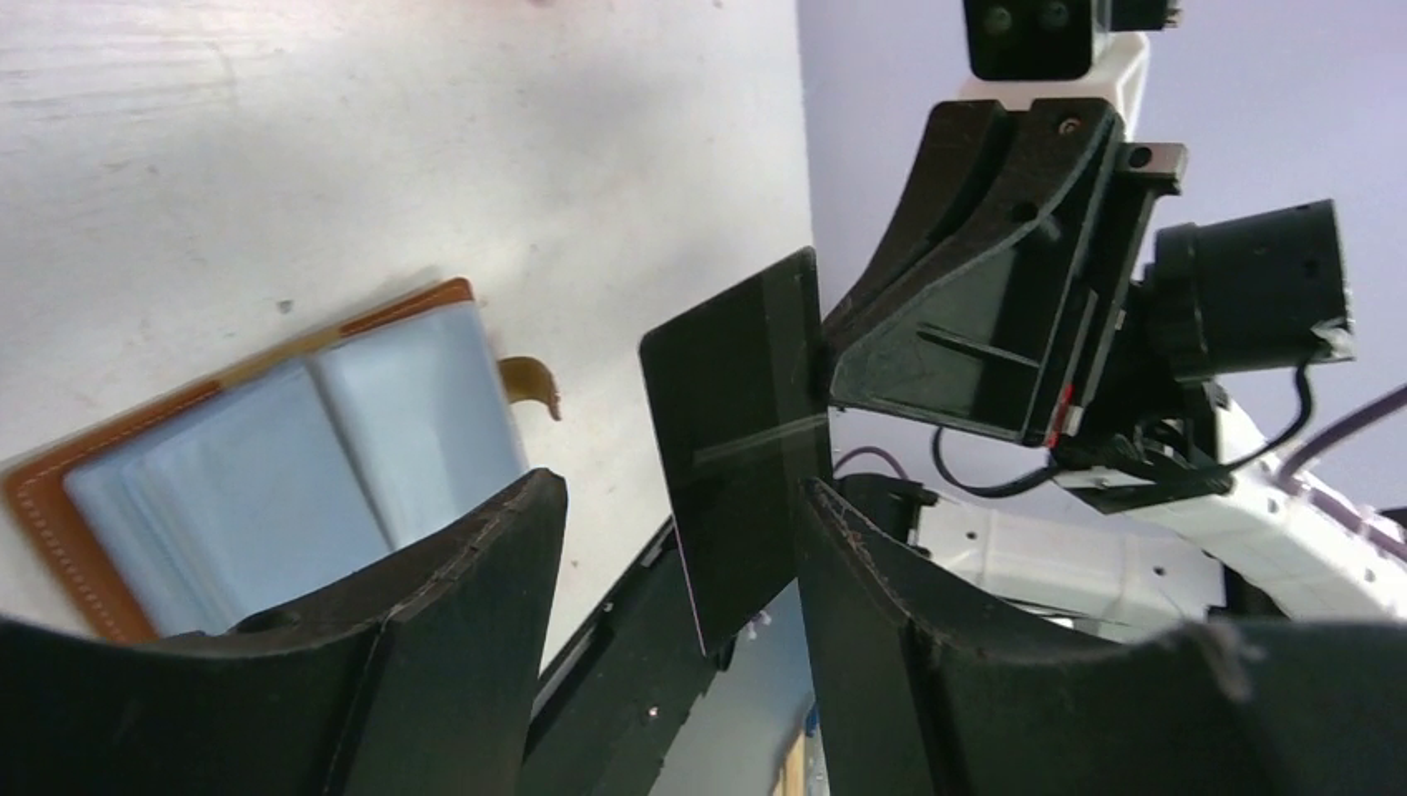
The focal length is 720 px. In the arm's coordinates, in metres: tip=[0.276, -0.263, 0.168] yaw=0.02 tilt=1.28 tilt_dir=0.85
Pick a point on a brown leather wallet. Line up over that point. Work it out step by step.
Brown leather wallet: pixel (45, 513)
Where the gripper would land: (235, 441)
Offset right in the image: about -0.041 m
Offset up in the image: about -0.013 m
Image right, in the arm's axes = (cos(yaw), sin(yaw)) = (cos(0.02), sin(0.02)) = (1.000, 0.020)
Image up, in the arm's axes = (-sin(yaw), cos(yaw)) = (-0.020, 1.000)
Move = offset right * image right + offset up * image up = -0.041 * (1.000, 0.020) + (-0.013) * (-0.020, 1.000) = (-0.041, -0.014) m
New position = tip + move = (0.276, -0.263) + (-0.041, -0.014) = (0.235, -0.277) m
Distance to move = sqrt((-0.041)^2 + (-0.014)^2) = 0.043 m
Lined up already (within 0.02 m)? 0.043 >= 0.02, so no
